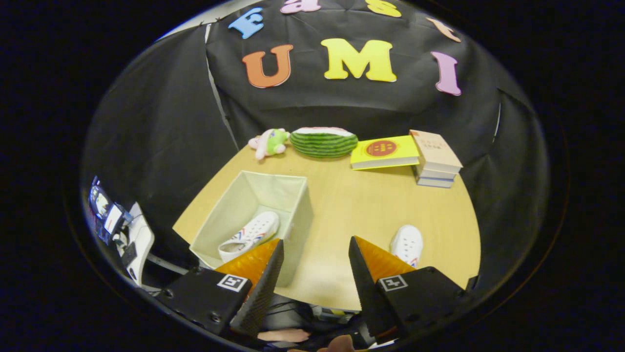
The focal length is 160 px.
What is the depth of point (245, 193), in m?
0.419
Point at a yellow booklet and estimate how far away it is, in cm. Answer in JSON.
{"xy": [385, 152], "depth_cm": 56.6}
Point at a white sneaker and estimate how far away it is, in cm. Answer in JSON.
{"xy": [259, 230], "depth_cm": 37.1}
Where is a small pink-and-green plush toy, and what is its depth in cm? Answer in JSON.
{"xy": [267, 143], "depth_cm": 67.9}
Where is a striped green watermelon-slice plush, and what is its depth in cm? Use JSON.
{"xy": [322, 142], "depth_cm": 60.7}
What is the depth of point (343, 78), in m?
0.628
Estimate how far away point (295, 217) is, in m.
0.308
